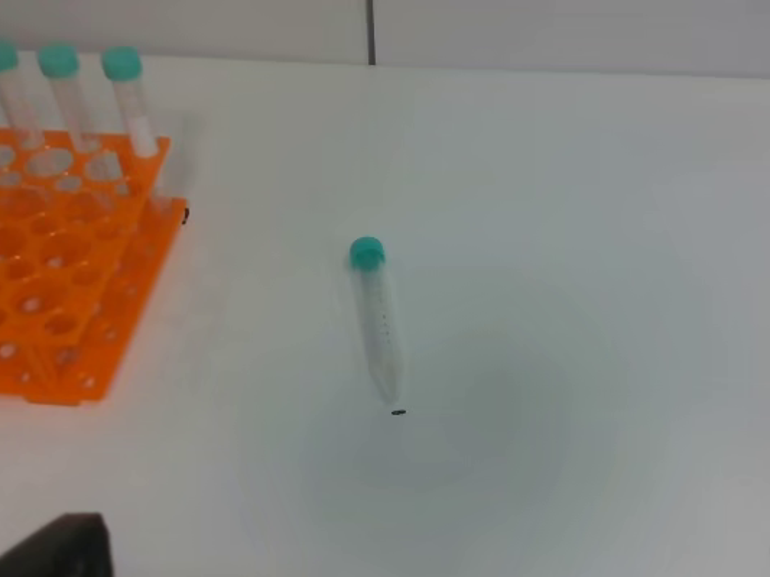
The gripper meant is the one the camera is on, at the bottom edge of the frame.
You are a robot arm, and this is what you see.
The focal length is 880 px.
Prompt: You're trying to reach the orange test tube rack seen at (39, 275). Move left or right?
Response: Easy: left.

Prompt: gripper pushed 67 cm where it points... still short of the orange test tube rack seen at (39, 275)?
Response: no

